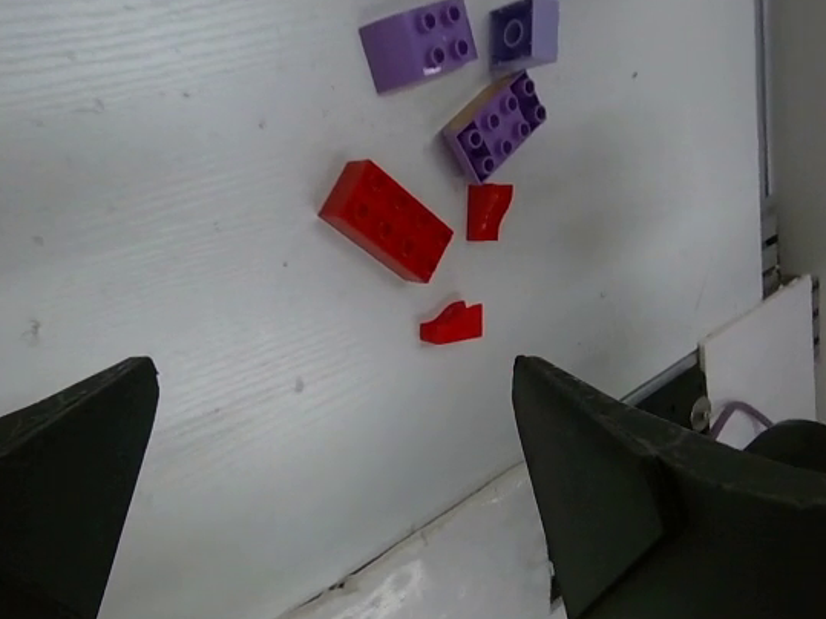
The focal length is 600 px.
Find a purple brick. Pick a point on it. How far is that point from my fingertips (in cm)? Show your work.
Where the fingertips would meet: pixel (330, 369), depth ≈ 14.9 cm
Purple brick: pixel (413, 46), depth ≈ 28.1 cm
Forward = object depth − fingertip depth = 28.1 − 14.9 = 13.2 cm
Right of the fingertips ≈ 3.4 cm
Down from the fingertips ≈ -13.7 cm
Total distance = √(forward² + right² + down²) = √(13.2² + 3.4² + (-13.7)²) = 19.3 cm
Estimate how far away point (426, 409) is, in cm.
34.1
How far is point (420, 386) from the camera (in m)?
0.34
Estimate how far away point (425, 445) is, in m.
0.34
